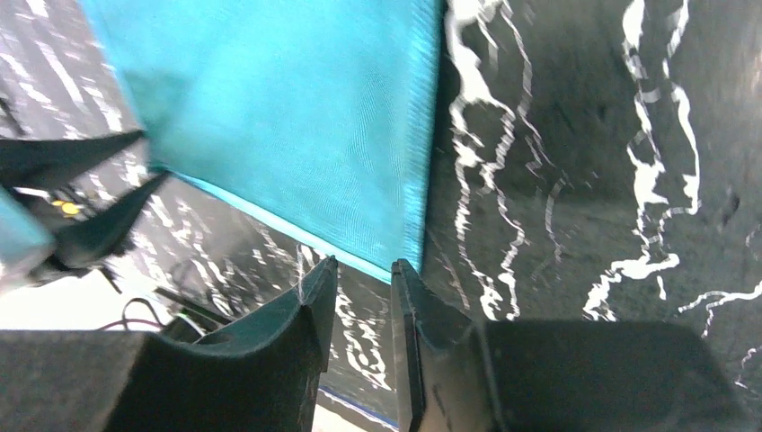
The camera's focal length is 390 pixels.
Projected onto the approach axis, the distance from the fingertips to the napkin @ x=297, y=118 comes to 89 mm.
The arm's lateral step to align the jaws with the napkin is 35 mm to the left.
